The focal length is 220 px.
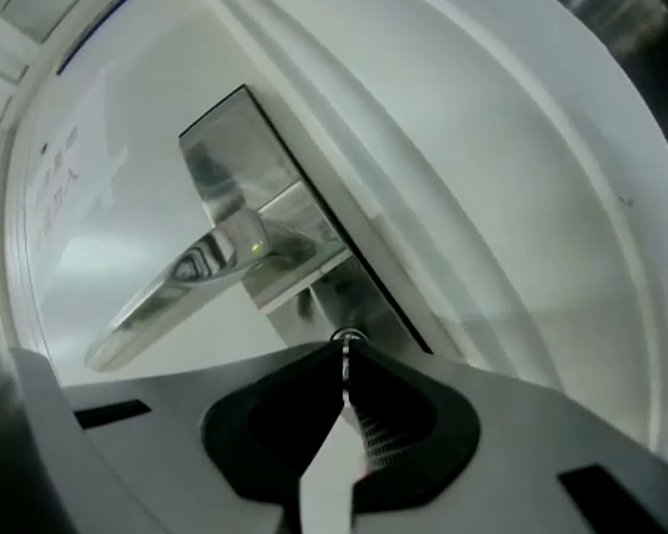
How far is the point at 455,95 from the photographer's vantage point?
0.251 feet

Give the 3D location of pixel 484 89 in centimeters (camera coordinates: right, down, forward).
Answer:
(7.0, -8.1, 7.1)

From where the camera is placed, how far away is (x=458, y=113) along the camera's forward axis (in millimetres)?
78

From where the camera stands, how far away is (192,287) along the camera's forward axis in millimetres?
76

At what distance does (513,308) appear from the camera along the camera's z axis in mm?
89

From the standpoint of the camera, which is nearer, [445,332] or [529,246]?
[529,246]

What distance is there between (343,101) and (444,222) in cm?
8.0

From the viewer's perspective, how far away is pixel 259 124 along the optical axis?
0.129 meters

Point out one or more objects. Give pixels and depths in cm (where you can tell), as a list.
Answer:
- silver lock plate (315, 301): 12.7 cm
- small thin metal key (346, 367)

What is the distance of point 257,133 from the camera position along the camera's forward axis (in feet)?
0.424

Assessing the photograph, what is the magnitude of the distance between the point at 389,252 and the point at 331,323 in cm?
5.2

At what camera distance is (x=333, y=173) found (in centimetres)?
12.8

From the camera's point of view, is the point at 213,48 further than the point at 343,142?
Yes

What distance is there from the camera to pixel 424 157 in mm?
89

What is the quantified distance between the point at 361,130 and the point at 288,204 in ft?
0.187

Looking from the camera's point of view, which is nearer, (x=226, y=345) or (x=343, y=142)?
(x=343, y=142)

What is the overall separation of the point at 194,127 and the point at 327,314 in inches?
6.75

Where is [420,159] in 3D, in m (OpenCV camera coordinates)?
(0.040, -0.049, 0.090)
